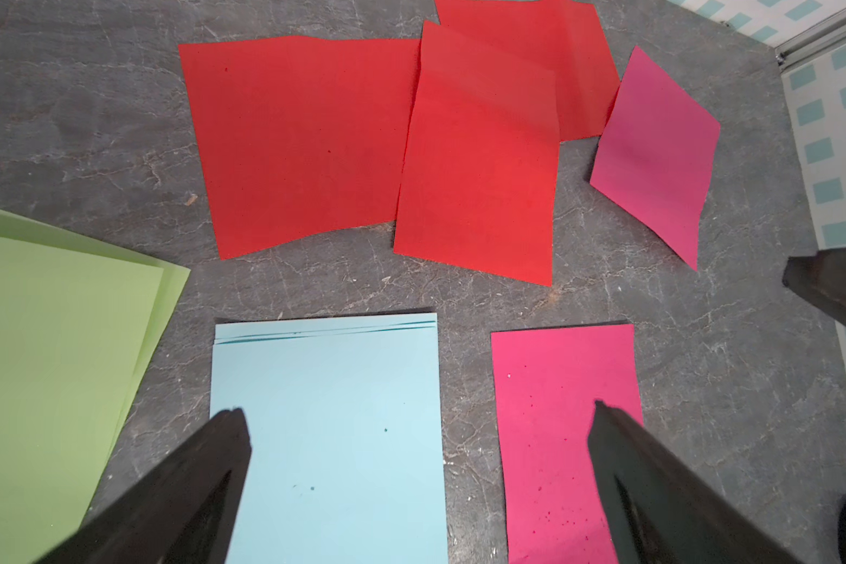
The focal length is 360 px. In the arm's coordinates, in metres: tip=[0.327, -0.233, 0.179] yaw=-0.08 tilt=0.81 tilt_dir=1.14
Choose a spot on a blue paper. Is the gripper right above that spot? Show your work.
Blue paper: pixel (333, 384)
Going straight down, the gripper lands at: (329, 376)
Gap right in the picture ≈ 0.002 m
Gap up in the picture ≈ -0.005 m
Picture right, in the arm's axes = (cos(yaw), sin(yaw)) = (cos(-0.08), sin(-0.08)) = (0.997, -0.080)
Picture up, in the arm's axes = (-sin(yaw), cos(yaw)) = (0.080, 0.997)
Move = gap right · picture right + gap up · picture up = 0.002 · (0.997, -0.080) + (-0.005) · (0.080, 0.997) = (0.002, -0.005) m
Target = tip + move = (0.327, -0.233) + (0.002, -0.005) = (0.329, -0.238) m
Distance to move = √(0.002² + (-0.005)²) = 0.005 m
Lined up (within 0.02 m)? 0.005 < 0.02, so yes
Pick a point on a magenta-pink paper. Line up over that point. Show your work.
Magenta-pink paper: pixel (652, 172)
Going straight down, the gripper lands at: (329, 376)
Gap right in the picture ≈ 0.327 m
Gap up in the picture ≈ 0.183 m
Picture right, in the arm's axes = (cos(yaw), sin(yaw)) = (cos(-0.08), sin(-0.08)) = (0.997, -0.080)
Picture up, in the arm's axes = (-sin(yaw), cos(yaw)) = (0.080, 0.997)
Move = gap right · picture right + gap up · picture up = 0.327 · (0.997, -0.080) + 0.183 · (0.080, 0.997) = (0.341, 0.156) m
Target = tip + move = (0.327, -0.233) + (0.341, 0.156) = (0.668, -0.077) m
Distance to move = √(0.341² + 0.156²) = 0.375 m
Lined up to begin with (within 0.02 m)? 0.375 ≥ 0.02, so no
